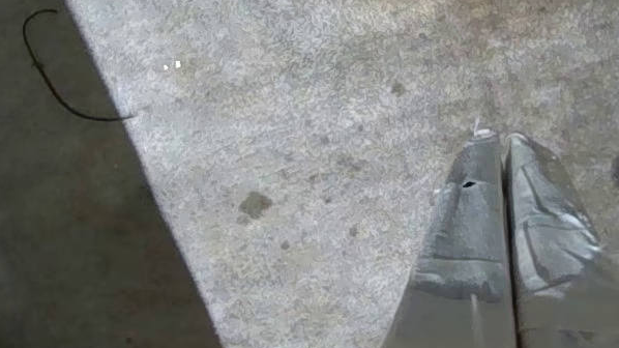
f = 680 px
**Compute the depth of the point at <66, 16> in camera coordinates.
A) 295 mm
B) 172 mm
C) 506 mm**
C

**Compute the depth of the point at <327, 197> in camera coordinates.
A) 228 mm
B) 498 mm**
B

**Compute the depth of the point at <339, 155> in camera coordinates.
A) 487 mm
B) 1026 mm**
A

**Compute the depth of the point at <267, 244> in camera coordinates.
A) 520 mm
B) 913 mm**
A

